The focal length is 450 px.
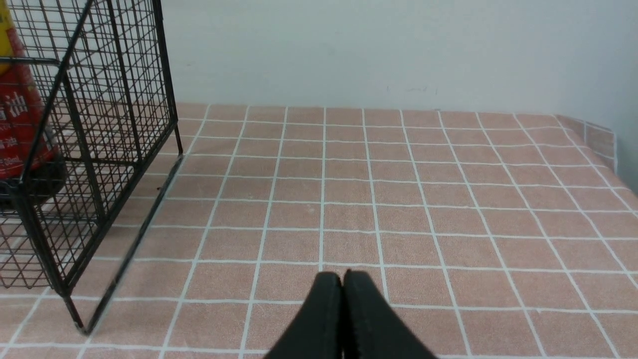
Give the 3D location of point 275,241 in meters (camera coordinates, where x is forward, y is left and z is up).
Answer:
(0.378, 0.044, -0.045)

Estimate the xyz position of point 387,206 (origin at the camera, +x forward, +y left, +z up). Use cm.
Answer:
(41.9, -5.5, -1.8)

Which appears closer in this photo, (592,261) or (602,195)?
(592,261)

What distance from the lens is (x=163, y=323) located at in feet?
1.010

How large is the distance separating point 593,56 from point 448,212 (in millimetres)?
305

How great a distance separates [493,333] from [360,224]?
14.0cm

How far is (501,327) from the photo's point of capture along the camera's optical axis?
12.20 inches

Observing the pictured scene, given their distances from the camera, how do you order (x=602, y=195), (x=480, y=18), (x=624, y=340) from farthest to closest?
(x=480, y=18) > (x=602, y=195) > (x=624, y=340)

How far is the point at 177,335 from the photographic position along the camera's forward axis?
30.0cm

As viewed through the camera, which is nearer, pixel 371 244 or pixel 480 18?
pixel 371 244

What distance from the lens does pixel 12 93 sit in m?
0.297

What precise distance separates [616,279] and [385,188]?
20.3cm

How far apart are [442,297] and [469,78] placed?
331 mm

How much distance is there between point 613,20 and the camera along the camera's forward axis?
1.703ft

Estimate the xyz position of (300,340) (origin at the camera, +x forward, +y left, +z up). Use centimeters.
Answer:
(8.1, 0.5, -2.7)

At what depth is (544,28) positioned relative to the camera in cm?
52.7

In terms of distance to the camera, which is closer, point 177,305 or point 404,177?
point 177,305

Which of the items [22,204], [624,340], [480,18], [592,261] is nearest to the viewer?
[22,204]

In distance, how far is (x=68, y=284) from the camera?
287 millimetres

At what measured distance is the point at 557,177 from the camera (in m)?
0.464

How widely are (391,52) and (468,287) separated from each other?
0.317 m

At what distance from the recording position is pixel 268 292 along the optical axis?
1.089ft

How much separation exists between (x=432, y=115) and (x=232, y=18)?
27.1 cm
